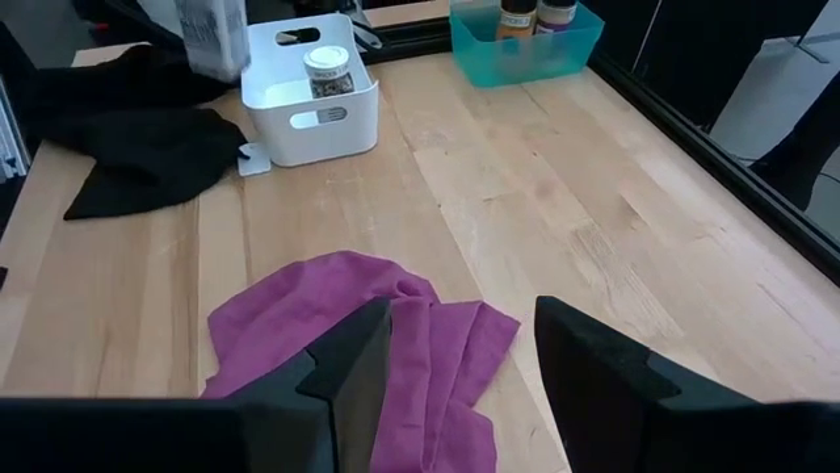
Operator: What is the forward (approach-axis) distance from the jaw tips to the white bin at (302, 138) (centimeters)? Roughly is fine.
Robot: Looks like 36 cm.
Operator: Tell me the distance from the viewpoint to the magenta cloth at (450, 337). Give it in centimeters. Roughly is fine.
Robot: Approximately 31 cm.
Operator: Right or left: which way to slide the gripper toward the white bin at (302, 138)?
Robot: Going by the photo, left.
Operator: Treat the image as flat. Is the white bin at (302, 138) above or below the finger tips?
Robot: The white bin at (302, 138) appears above the finger tips in the image.
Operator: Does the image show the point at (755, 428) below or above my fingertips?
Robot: The point at (755, 428) appears below the fingertips in the image.
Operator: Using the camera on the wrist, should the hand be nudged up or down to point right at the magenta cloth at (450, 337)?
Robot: It's down.
